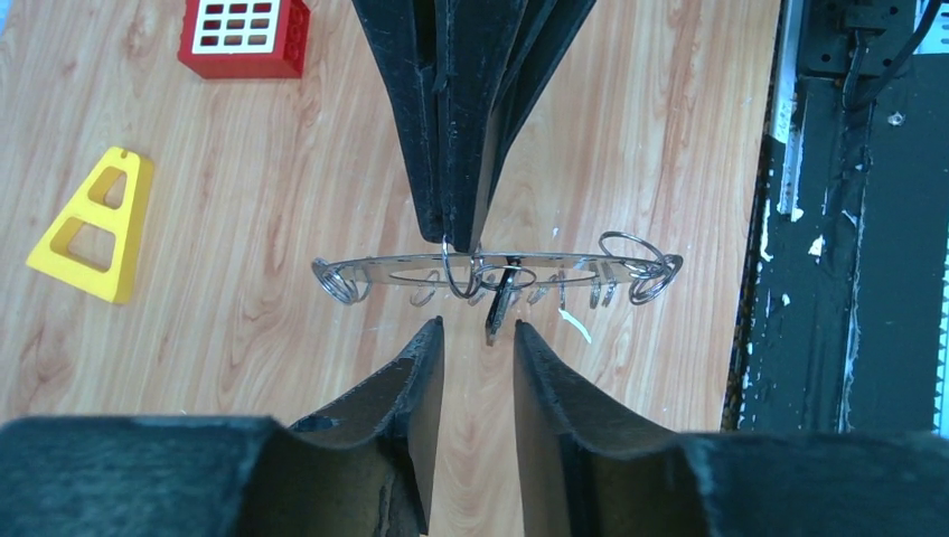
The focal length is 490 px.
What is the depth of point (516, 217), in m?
0.375
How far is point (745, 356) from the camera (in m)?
0.342
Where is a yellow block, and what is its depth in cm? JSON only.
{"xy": [103, 282], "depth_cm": 40.3}
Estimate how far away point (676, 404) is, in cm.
34.2
